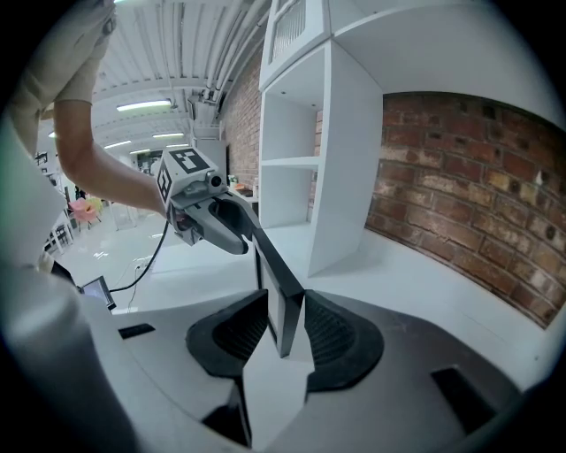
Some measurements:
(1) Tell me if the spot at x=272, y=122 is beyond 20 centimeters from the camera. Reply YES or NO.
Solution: YES
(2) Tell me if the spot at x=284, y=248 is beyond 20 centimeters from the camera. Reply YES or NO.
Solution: YES
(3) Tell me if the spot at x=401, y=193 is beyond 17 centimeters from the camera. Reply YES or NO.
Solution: YES
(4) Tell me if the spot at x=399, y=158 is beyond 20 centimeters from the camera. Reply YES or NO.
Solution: YES
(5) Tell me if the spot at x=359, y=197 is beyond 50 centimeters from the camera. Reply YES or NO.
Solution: NO
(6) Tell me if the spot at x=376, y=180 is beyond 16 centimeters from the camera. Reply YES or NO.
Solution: YES
